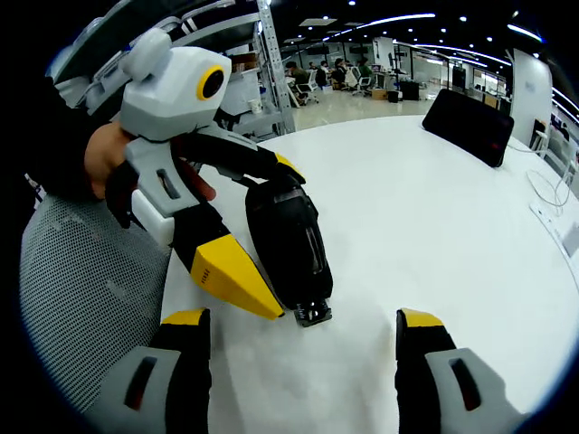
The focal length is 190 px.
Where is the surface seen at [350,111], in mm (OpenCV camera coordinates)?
(908, -1895, 2807)

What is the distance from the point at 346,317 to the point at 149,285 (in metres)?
0.241

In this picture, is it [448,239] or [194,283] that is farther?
[194,283]

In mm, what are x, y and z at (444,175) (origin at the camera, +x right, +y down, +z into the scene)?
(234, -74, 233)

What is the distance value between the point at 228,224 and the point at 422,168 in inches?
12.06

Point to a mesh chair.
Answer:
(81,298)

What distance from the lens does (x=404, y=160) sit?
27.6 cm

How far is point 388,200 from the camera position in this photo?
219 mm

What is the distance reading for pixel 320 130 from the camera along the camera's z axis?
42.2 centimetres

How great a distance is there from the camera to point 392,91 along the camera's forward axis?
3.067m

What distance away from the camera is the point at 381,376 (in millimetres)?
96

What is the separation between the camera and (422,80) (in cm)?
311.3

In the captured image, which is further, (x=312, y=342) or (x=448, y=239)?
(x=448, y=239)

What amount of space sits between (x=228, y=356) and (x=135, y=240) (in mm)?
196

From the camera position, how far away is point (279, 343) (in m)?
0.131

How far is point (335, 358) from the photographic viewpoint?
115 mm

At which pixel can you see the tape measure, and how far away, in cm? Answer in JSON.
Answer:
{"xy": [289, 240], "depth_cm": 11.8}

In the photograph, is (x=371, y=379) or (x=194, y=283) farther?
(x=194, y=283)

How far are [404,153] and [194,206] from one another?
1.128 ft
